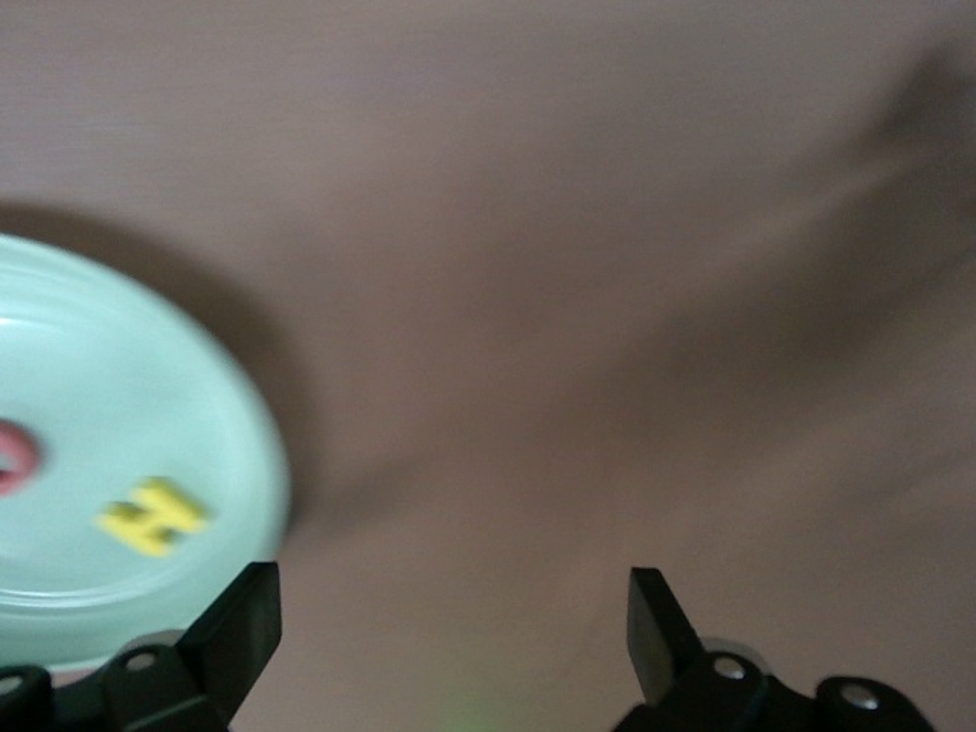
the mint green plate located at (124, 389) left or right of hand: left
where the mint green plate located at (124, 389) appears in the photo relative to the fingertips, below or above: above
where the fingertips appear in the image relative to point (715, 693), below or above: above
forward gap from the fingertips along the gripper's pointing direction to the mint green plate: 3.1 inches
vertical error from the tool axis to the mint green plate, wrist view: 1.9 inches up
